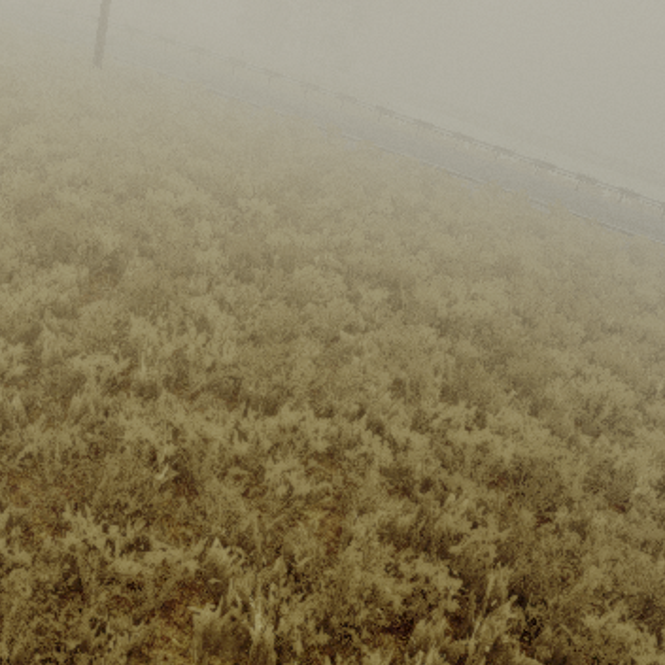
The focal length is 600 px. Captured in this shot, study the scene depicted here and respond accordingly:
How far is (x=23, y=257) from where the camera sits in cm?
669

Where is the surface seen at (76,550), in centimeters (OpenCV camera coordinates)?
(-154, 129, 378)

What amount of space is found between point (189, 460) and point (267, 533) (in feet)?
2.63

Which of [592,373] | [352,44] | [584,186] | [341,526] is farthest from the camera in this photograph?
[352,44]

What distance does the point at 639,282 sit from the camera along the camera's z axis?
14313mm

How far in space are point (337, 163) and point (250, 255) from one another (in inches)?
324

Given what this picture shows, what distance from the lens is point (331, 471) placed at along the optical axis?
564cm

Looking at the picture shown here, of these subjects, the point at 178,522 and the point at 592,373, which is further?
the point at 592,373

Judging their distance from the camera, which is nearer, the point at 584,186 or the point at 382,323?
the point at 382,323

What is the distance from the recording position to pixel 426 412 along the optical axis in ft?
21.3

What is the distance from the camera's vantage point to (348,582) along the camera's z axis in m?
4.00

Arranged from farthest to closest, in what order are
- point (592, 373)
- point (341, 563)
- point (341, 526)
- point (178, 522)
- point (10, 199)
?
point (592, 373) → point (10, 199) → point (341, 526) → point (178, 522) → point (341, 563)

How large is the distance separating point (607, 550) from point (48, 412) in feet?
15.0

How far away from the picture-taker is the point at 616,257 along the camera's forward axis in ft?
50.5

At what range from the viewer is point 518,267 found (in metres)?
12.0

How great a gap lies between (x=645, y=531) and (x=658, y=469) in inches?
45.6

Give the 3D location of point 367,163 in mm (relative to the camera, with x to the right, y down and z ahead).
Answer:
(1016, -5048, 17401)

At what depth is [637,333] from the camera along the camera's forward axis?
1080 centimetres

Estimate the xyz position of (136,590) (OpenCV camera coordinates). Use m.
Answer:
(-1.20, 1.55, 3.86)

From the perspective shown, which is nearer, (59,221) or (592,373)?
(59,221)

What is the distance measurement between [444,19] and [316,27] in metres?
28.4

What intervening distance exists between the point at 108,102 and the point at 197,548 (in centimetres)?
1405
